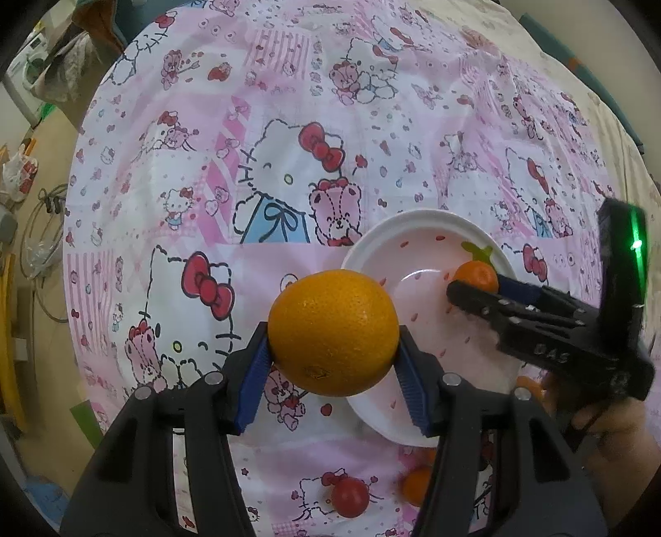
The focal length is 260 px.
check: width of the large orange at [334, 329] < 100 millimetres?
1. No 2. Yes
2. Yes

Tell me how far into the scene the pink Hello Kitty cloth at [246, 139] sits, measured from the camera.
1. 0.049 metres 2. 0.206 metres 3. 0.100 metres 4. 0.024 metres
2. 0.206 metres

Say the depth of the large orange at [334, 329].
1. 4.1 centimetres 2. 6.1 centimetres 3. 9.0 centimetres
3. 9.0 centimetres

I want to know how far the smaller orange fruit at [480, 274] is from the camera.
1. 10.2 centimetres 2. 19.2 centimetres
2. 19.2 centimetres

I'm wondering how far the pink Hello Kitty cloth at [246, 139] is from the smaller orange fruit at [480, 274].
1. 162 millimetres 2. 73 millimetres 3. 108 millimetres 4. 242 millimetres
4. 242 millimetres

